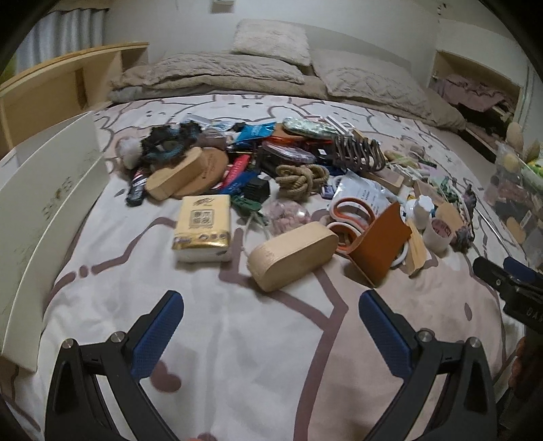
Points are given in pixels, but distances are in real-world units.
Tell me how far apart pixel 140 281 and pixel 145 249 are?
1.51 inches

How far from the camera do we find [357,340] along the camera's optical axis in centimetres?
14.6

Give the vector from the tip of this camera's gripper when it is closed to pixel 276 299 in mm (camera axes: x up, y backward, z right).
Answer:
(-21, -41, 7)

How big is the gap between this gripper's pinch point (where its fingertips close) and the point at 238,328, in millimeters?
51

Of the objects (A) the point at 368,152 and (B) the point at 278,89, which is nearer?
(A) the point at 368,152

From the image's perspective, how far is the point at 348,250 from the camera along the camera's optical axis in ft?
0.65

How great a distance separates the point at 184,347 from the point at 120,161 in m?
0.35

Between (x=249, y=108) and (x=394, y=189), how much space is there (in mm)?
462

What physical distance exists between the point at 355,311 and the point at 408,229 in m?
0.13

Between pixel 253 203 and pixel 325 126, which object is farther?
pixel 325 126

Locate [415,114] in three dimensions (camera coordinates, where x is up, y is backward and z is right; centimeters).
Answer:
(57.2, -70.4, 70.4)

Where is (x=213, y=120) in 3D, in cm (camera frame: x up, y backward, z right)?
(28.8, -46.5, -14.1)

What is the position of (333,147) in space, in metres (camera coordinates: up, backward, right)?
(0.132, -0.294, 0.099)

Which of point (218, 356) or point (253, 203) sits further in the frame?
point (253, 203)

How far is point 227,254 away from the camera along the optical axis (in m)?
0.19

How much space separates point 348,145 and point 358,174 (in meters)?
0.05

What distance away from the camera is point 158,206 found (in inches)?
9.34

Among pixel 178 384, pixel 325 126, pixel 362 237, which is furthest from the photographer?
pixel 325 126

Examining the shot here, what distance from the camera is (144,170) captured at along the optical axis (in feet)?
0.86

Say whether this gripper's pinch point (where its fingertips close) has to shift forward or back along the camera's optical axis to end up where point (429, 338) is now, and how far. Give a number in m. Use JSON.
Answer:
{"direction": "back", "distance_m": 0.074}

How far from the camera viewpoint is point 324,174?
10.68 inches

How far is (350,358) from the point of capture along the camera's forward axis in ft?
0.44

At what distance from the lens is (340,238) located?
215 mm

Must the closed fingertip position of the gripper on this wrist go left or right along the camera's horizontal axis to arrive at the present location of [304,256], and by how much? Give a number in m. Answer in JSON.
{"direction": "right", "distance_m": 0.031}

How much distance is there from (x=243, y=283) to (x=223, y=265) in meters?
0.03

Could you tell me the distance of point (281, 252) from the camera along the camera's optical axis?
0.541ft

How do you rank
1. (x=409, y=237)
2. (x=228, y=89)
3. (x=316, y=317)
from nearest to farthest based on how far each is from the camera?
(x=316, y=317) → (x=409, y=237) → (x=228, y=89)
